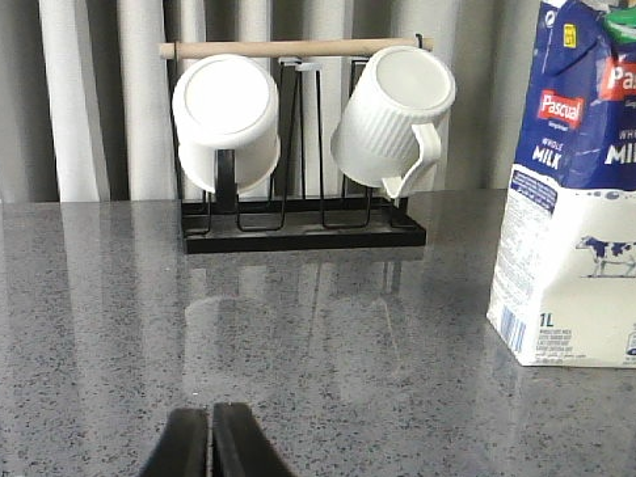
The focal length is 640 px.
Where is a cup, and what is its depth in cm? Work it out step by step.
Location: (386, 140)
Opposite edges: (352, 97), (439, 139)
Apparent size = sqrt((439 - 352)**2 + (139 - 97)**2) = 97 px
True size ~ 8.2 cm
Distance = focal length * true size / apparent size = 640 * 8.2 / 97 = 54.1 cm
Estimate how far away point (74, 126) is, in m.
0.724
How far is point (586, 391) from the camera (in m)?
0.358
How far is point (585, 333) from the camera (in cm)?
37.1
